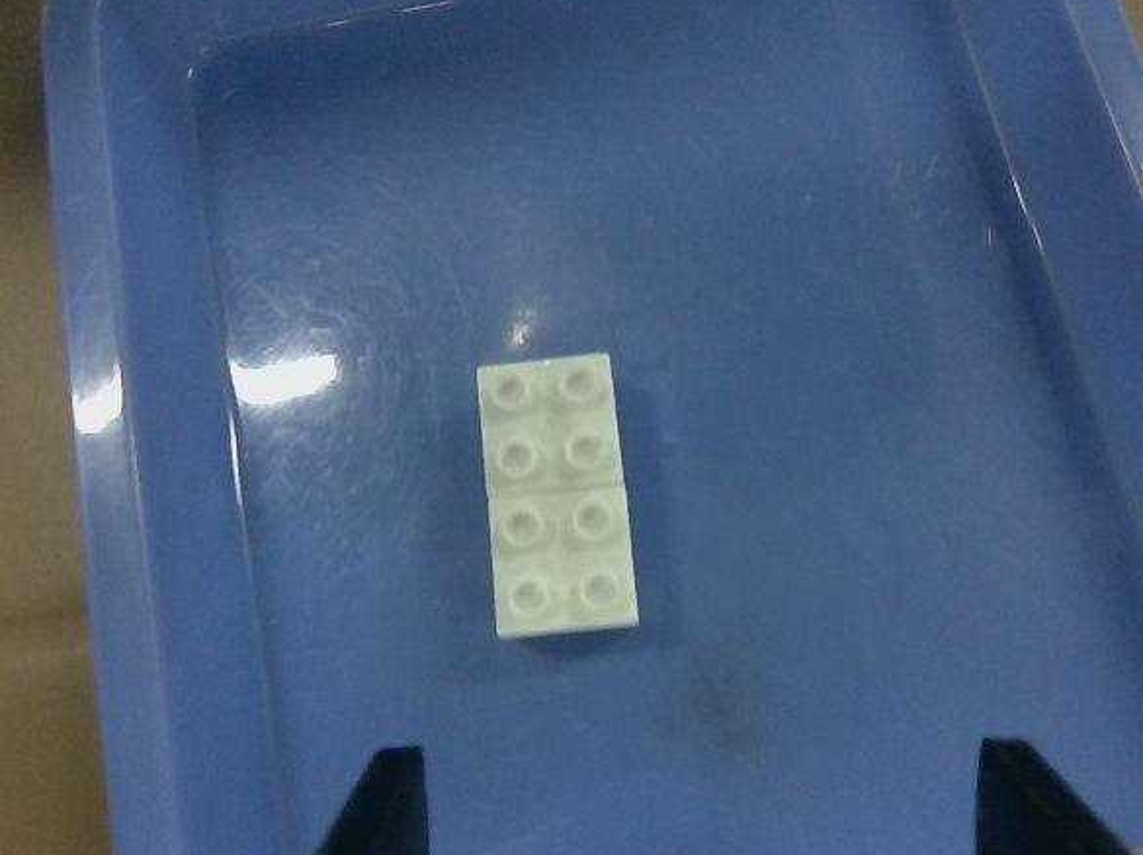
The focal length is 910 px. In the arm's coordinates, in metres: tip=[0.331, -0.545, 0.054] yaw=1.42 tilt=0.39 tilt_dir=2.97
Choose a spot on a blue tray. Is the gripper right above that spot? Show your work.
Blue tray: at (870, 223)
Spot straight below the gripper: (679, 749)
Error right in the image ≈ 0.056 m
Error up in the image ≈ 0.133 m
Image right, in the arm's axes = (cos(yaw), sin(yaw)) = (cos(1.42), sin(1.42)) = (0.150, 0.989)
Image up, in the arm's axes = (-sin(yaw), cos(yaw)) = (-0.989, 0.150)
Move = error right × image right + error up × image up = 0.056 × (0.150, 0.989) + 0.133 × (-0.989, 0.150) = (-0.123, 0.075) m
Goal = tip + move = (0.331, -0.545) + (-0.123, 0.075) = (0.208, -0.470) m
Distance to move = √((-0.123)² + 0.075²) = 0.144 m
Lined up (within 0.02 m)? 0.144 ≥ 0.02, so no
